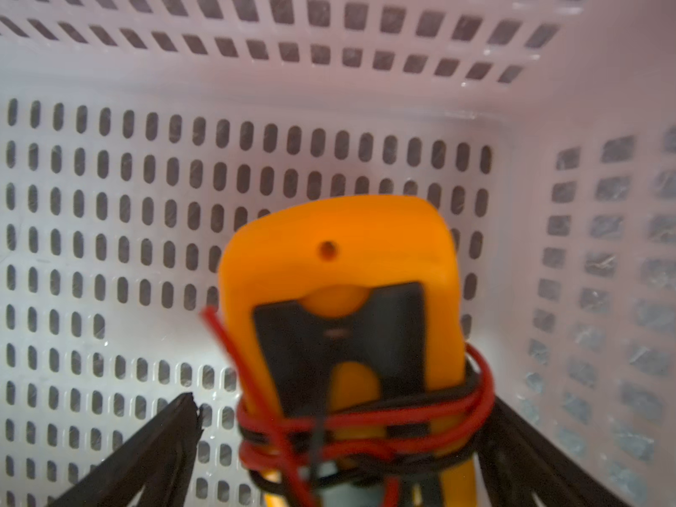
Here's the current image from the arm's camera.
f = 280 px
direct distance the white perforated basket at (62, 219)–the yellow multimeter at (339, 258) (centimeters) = 14.3
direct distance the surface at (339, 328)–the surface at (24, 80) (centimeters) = 16.9
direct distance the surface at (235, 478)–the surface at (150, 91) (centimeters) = 17.8
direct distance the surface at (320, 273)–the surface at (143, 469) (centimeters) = 6.3
